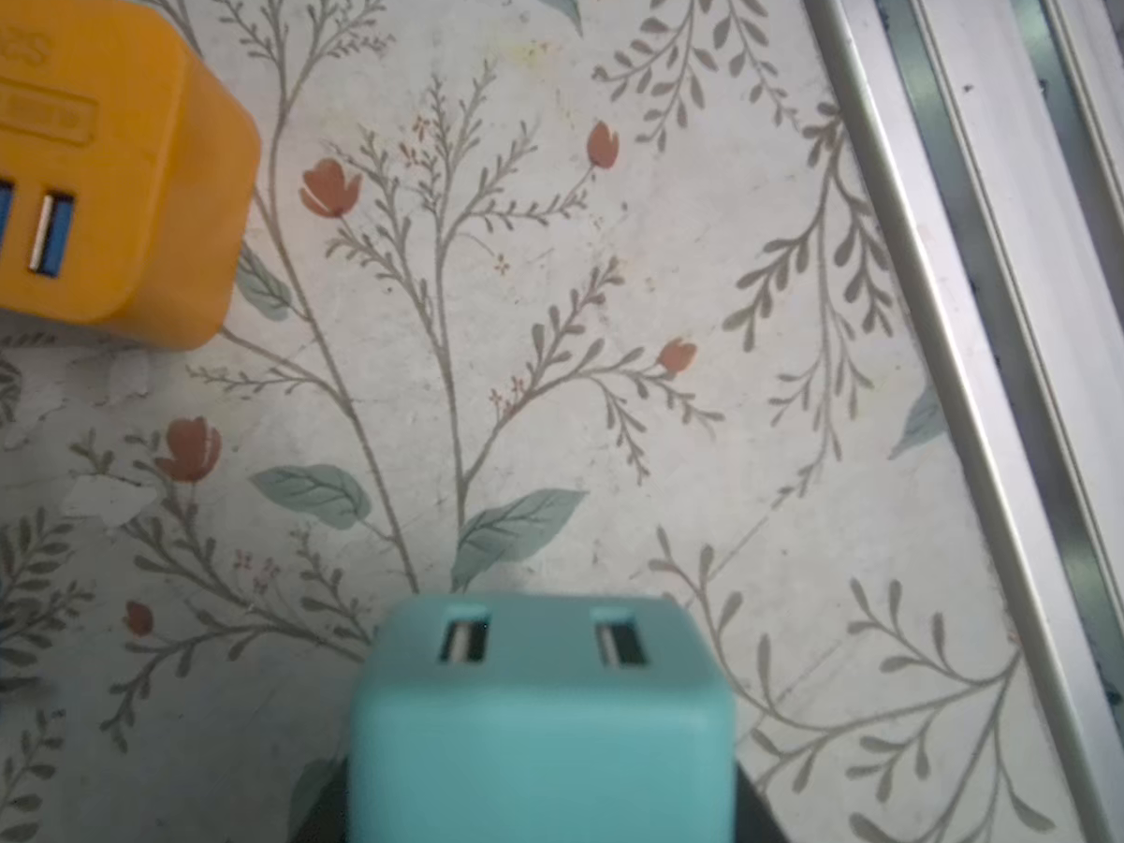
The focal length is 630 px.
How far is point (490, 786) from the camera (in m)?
0.06
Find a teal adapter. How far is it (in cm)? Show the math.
Position in the image: (545, 717)
Edge pixels: (349, 778), (736, 778)
Span in the image = 736 - 349 = 387 px
Physical span ~ 3.9 cm
Distance from the camera = focal length * physical span / span in the image = 630 * 3.9 / 387 = 6.3 cm
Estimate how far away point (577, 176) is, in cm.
13.2
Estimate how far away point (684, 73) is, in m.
0.13
